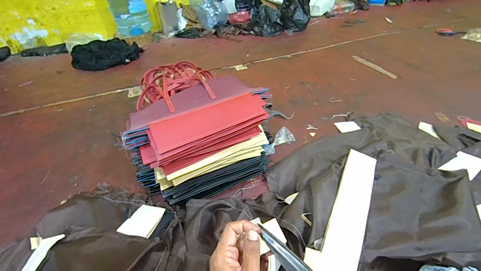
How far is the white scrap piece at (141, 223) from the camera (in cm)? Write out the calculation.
Edge pixels: (116, 231), (165, 209)
Actual size ~ 14.2 cm
Size in pixels = sqrt((165 - 116)**2 + (231 - 209)**2) = 54 px
Focal length ~ 230 px
Depth = focal length * actual size / size in pixels = 230 * 14.2 / 54 = 60.5 cm
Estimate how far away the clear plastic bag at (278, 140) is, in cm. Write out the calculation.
Edge pixels: (263, 149), (291, 132)
Actual size ~ 12.0 cm
Size in pixels = sqrt((291 - 263)**2 + (149 - 132)**2) = 33 px
Depth = focal length * actual size / size in pixels = 230 * 12.0 / 33 = 83.6 cm
